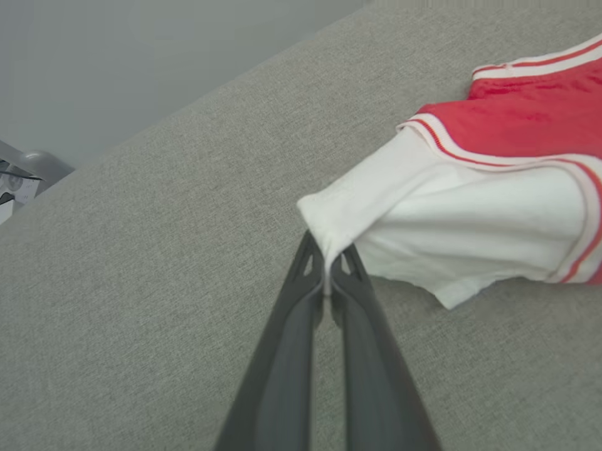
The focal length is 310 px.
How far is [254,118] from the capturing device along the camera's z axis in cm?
23.4

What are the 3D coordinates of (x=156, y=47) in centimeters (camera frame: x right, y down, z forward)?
(-19.8, -24.5, 41.3)

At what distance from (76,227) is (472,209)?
0.266m

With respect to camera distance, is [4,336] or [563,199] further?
[4,336]

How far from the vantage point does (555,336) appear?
0.141 meters

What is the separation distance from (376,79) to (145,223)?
0.196 meters

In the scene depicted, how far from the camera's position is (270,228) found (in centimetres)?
19.3

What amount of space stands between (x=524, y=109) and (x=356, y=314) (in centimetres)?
17.8

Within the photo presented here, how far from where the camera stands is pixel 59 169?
502mm

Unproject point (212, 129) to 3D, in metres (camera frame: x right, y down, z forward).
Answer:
(-0.070, -0.076, 0.241)

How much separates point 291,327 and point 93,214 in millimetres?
231

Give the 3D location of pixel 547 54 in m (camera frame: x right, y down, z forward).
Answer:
(0.171, -0.119, 0.195)

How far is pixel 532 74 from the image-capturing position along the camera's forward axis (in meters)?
0.183

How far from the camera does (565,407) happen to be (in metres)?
0.132

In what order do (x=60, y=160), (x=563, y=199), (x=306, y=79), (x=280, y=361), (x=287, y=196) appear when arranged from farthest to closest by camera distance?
(x=60, y=160) → (x=306, y=79) → (x=287, y=196) → (x=563, y=199) → (x=280, y=361)

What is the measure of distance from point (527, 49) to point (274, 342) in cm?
26.0

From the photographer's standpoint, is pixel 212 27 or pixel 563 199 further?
pixel 212 27

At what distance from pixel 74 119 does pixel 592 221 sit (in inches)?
22.81

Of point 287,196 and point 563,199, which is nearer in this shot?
point 563,199

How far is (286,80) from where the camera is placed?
0.247m

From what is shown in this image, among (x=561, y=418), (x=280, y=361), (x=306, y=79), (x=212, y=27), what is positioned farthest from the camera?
(x=212, y=27)

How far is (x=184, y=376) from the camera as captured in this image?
0.173 metres

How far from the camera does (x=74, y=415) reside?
0.597 feet
